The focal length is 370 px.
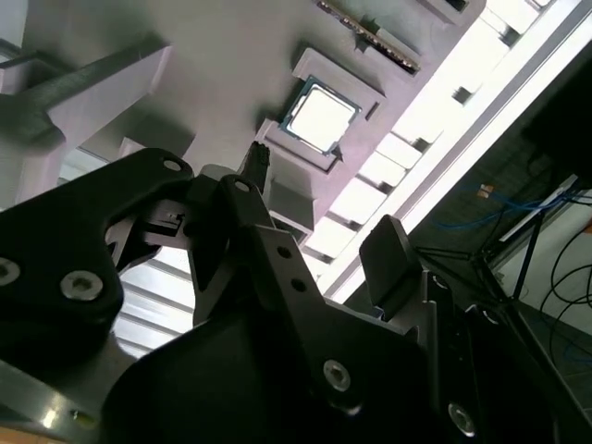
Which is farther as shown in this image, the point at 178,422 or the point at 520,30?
the point at 520,30

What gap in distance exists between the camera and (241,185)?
117mm

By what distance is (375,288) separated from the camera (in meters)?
0.136

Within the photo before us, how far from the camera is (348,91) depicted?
21.8 centimetres

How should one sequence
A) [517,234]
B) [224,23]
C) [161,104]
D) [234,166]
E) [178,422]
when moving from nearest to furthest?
[178,422]
[224,23]
[161,104]
[234,166]
[517,234]

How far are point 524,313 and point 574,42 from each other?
1.463 metres

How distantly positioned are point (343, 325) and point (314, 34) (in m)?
0.183

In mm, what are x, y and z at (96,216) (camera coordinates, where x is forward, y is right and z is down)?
(80, -43, 0)

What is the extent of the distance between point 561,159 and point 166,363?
49.25 inches

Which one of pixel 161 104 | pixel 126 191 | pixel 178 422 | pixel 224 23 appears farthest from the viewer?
pixel 161 104

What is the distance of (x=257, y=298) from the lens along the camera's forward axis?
0.084 meters

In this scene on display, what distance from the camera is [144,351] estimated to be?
15.17 inches

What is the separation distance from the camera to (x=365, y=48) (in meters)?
0.192

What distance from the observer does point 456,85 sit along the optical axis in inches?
9.12

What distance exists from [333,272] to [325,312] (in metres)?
0.245

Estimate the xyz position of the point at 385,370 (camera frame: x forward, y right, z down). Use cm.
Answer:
(7.8, 1.9, 3.2)

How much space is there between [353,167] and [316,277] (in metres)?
0.113

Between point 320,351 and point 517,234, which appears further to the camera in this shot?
point 517,234

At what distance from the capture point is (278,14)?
0.203 meters

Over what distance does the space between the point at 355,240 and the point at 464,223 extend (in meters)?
1.173

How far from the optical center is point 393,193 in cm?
27.7

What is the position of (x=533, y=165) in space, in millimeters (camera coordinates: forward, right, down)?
(1188, 781, -177)

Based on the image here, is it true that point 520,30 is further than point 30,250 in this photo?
Yes
